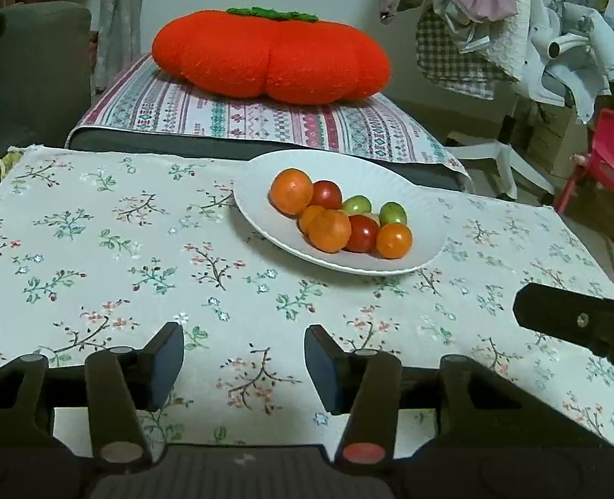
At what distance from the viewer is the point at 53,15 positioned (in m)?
0.42

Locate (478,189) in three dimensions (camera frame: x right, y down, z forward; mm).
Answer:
(653, -216, 1447)

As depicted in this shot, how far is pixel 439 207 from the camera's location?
52.1 cm

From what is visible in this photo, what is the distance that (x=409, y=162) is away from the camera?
55.2 centimetres

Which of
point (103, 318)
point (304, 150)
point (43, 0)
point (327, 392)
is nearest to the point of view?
point (327, 392)

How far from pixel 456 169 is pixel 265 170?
295 millimetres

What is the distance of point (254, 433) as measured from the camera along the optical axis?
0.23 metres

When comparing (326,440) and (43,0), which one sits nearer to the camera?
(326,440)

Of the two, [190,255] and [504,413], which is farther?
[190,255]

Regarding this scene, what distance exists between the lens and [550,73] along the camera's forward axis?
1091mm

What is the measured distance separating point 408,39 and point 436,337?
1846mm

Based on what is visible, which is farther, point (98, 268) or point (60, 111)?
point (60, 111)

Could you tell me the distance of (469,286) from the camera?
395 mm

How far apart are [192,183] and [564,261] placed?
1.605 ft

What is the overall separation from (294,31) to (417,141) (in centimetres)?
23.0

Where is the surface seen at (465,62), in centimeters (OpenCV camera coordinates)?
(52.2, -58.0, 114.3)

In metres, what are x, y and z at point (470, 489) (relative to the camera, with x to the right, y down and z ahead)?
(0.026, 0.036, 0.052)

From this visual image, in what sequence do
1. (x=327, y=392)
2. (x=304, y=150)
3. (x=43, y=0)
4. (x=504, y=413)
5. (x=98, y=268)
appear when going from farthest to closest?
(x=43, y=0), (x=304, y=150), (x=98, y=268), (x=327, y=392), (x=504, y=413)

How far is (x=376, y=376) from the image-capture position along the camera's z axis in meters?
0.09

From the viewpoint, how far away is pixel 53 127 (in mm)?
476

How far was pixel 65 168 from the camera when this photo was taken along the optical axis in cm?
37.4

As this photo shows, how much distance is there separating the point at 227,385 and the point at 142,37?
192.5 centimetres

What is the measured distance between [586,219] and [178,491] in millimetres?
1871
